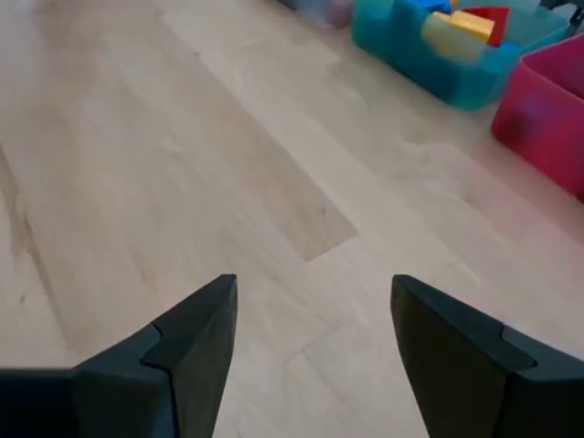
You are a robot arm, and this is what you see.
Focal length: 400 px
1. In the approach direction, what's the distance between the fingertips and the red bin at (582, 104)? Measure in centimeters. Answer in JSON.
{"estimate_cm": 19.7}
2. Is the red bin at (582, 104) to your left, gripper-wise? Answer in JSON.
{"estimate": false}
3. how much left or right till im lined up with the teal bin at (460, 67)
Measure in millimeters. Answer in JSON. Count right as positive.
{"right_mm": 154}
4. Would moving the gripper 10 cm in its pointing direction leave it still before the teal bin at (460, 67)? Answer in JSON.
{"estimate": true}
